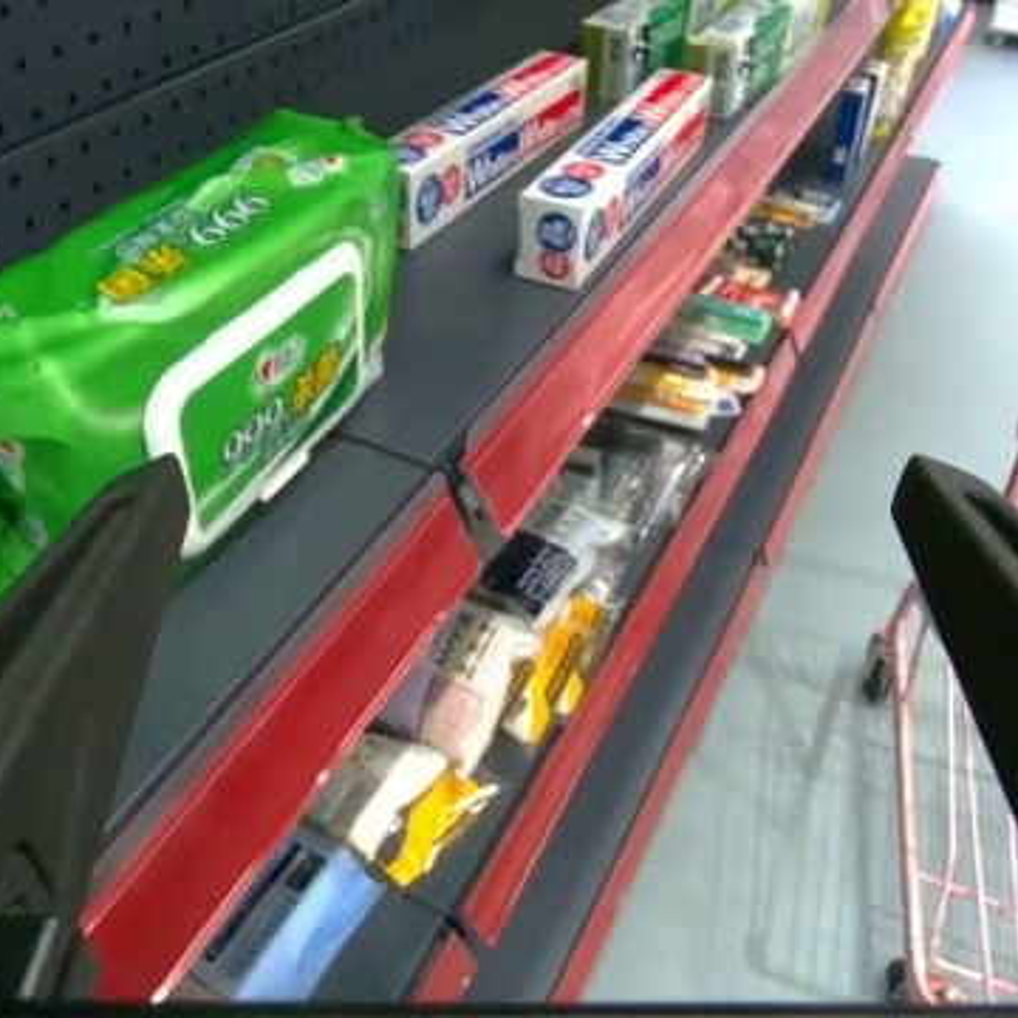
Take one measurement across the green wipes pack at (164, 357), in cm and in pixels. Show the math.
True size ≈ 10.8 cm
Edge pixels: (91, 222), (247, 511)
Size in the image = √((247 − 91)² + (511 − 222)²) = 328 px
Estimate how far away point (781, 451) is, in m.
1.537
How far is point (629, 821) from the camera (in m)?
1.120
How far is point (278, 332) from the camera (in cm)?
30.8
